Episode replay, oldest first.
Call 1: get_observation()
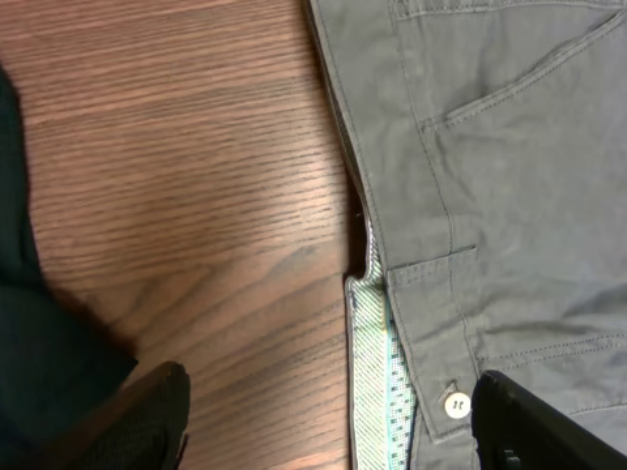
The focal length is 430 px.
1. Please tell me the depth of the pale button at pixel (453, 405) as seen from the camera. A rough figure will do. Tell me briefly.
About 247 millimetres from the camera.
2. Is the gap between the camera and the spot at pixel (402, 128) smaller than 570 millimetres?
yes
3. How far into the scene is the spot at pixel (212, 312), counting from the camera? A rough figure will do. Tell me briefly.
Somewhere near 233 millimetres.
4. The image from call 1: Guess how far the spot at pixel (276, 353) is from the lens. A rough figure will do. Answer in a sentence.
It's about 238 millimetres away.
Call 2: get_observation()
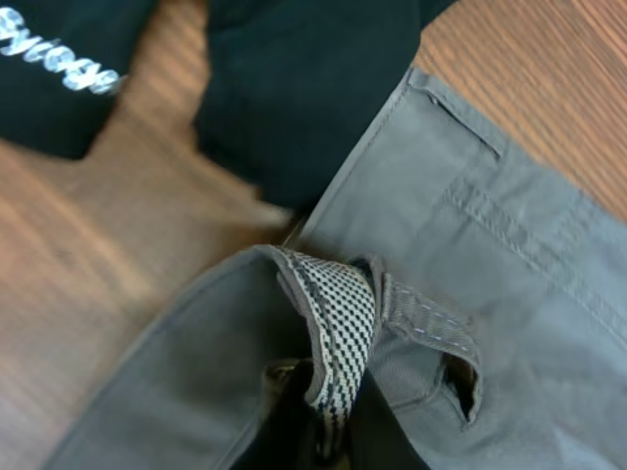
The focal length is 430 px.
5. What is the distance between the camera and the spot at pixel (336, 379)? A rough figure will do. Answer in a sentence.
Its depth is about 78 millimetres.
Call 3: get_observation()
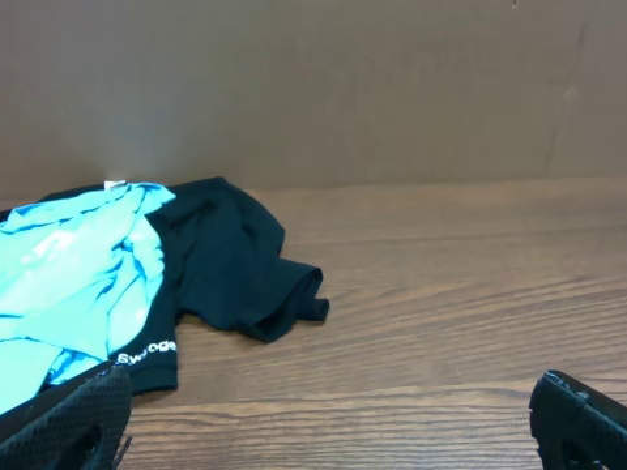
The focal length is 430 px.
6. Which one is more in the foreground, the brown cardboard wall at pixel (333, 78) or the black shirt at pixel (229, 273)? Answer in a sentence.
The black shirt is in front.
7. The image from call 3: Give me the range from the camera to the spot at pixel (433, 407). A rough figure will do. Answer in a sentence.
The spot at pixel (433, 407) sits about 286 millimetres away.
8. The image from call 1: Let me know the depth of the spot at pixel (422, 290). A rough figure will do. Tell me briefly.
Approximately 243 millimetres.
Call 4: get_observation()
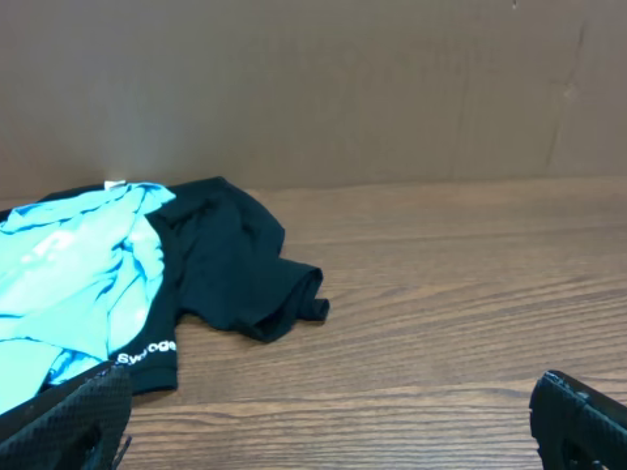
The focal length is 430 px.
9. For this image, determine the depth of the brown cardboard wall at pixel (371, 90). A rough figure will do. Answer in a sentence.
The camera is 553 millimetres from the brown cardboard wall at pixel (371, 90).
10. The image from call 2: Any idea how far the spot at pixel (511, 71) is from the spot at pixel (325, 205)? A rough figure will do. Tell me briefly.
Somewhere around 105 millimetres.
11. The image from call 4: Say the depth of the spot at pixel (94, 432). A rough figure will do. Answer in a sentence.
That's 84 millimetres.
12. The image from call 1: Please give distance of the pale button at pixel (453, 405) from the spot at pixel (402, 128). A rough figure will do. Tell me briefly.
approx 165 millimetres
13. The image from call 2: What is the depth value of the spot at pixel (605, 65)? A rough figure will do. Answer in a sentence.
I'd say 190 millimetres.
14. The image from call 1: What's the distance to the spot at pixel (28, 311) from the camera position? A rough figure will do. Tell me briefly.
206 millimetres or so.
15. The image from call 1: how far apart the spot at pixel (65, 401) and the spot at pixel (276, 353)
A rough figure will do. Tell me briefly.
Roughly 105 millimetres.
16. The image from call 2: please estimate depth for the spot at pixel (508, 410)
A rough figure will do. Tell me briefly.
Roughly 177 millimetres.
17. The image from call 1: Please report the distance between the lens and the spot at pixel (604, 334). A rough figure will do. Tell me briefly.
Maybe 255 millimetres.
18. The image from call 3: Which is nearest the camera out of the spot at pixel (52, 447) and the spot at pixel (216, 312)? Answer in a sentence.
The spot at pixel (52, 447) is closer.
